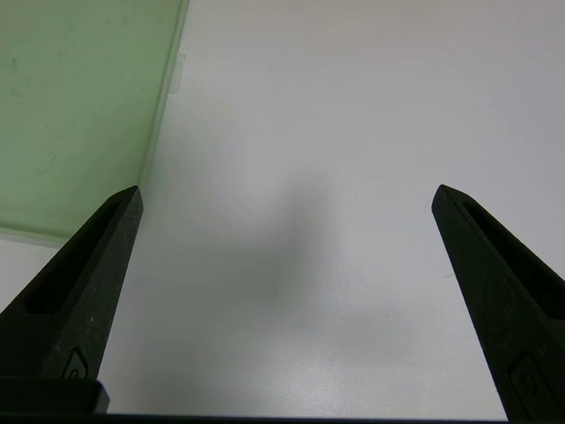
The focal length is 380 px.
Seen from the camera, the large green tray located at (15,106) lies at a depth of 24 cm.
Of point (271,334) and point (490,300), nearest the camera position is point (490,300).
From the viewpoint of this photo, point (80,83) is 24 cm away.
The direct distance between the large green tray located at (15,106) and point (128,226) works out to 20 cm.
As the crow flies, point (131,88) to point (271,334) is 18 cm.
